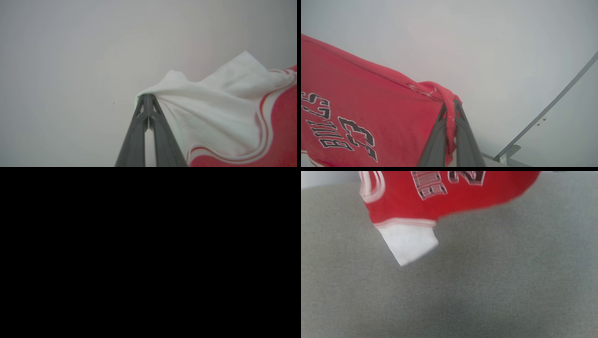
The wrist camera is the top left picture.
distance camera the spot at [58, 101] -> 12.0 inches.
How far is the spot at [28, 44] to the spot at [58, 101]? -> 6.6 inches.
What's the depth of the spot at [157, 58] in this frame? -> 13.4 inches.
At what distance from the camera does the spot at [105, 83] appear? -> 12.9 inches.
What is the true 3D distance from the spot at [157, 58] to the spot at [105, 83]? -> 6.6 inches.
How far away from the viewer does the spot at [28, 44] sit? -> 11.2 inches.
